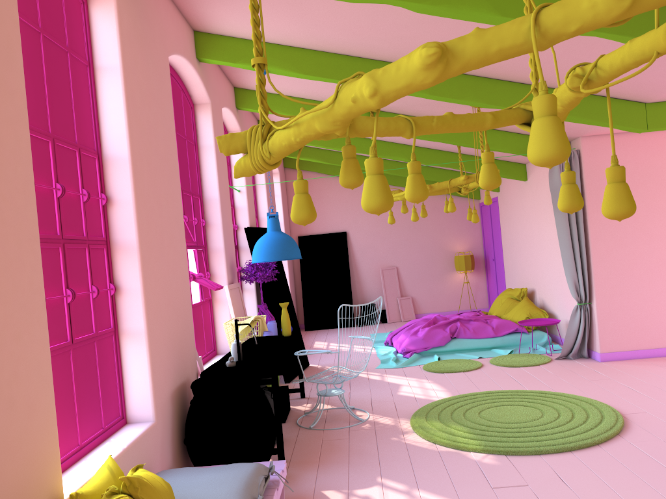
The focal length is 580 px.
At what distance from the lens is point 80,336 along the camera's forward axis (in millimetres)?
3371

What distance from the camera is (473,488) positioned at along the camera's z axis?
13.2ft

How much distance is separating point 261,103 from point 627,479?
3.52 metres

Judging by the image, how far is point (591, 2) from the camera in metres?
1.34

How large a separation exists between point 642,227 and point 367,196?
22.6 feet

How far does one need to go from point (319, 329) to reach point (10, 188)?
1098cm

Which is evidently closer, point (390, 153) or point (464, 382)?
point (464, 382)

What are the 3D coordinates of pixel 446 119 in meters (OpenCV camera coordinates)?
(0.49, -0.59, 2.47)

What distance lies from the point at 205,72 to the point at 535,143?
553 cm

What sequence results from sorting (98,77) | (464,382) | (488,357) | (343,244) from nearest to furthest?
(98,77) → (464,382) → (488,357) → (343,244)

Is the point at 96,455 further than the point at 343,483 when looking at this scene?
No

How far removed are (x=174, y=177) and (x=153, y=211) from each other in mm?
678

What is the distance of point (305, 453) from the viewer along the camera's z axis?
5.02 metres

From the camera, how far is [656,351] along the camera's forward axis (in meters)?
7.44

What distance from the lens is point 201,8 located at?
5.27m

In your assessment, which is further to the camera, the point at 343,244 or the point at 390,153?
the point at 343,244

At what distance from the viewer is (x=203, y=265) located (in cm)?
634

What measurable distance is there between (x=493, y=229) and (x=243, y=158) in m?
10.8

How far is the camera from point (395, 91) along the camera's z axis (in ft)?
5.27

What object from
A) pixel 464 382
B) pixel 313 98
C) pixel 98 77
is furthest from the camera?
pixel 313 98

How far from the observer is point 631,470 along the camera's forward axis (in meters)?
4.08

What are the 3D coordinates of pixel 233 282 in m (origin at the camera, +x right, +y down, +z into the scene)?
(-1.16, 0.30, 6.71)

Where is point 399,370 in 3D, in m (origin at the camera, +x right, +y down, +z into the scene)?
(0.92, 1.61, 8.08)
